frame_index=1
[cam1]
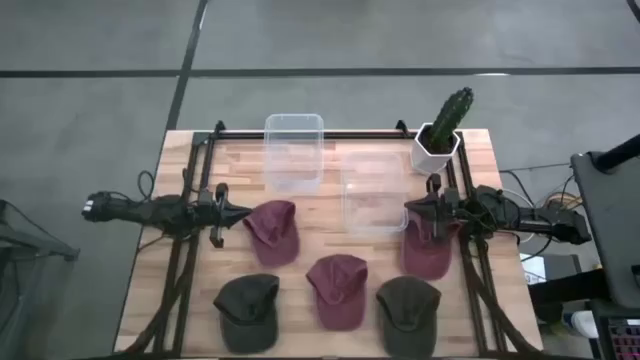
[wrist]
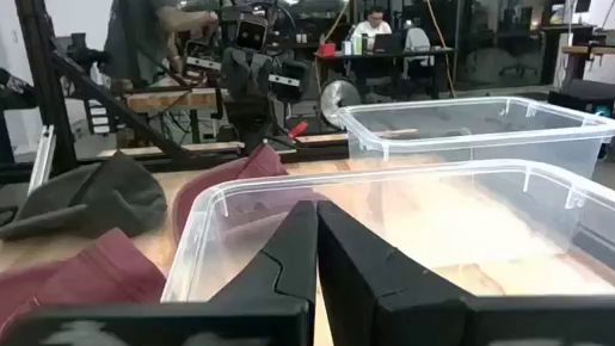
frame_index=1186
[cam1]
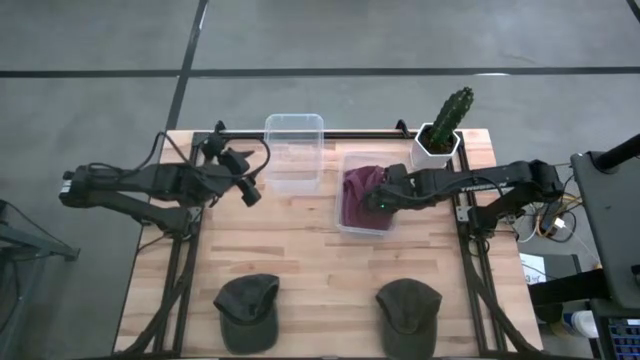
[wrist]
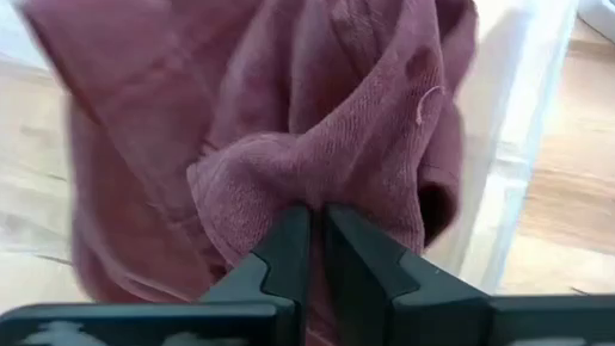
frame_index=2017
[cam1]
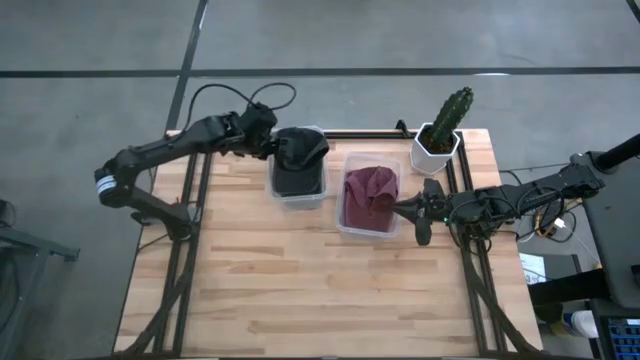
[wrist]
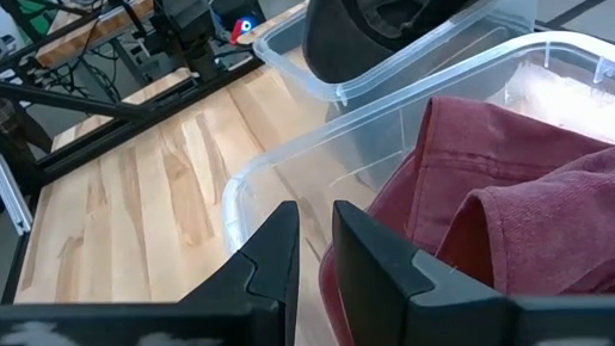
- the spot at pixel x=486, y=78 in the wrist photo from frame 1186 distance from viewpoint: 263 mm.
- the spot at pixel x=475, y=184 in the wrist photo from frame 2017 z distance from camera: 258 mm.
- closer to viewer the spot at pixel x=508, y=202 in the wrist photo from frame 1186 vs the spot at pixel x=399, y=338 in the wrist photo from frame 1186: The spot at pixel x=399, y=338 in the wrist photo from frame 1186.
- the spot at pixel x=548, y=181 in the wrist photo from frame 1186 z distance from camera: 255 mm.
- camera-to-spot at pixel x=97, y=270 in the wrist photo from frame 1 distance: 358 mm.
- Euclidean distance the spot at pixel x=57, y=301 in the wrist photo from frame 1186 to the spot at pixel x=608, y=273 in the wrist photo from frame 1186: 359 mm.
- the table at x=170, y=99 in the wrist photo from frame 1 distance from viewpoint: 1649 mm.
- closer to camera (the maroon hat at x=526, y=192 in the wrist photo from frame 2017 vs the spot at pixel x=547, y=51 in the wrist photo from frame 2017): The maroon hat at x=526, y=192 in the wrist photo from frame 2017.
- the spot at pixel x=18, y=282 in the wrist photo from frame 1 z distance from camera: 356 mm.
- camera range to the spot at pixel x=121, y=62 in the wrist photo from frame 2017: 2314 mm.
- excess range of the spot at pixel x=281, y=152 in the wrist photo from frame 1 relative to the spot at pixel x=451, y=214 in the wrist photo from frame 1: 422 mm.
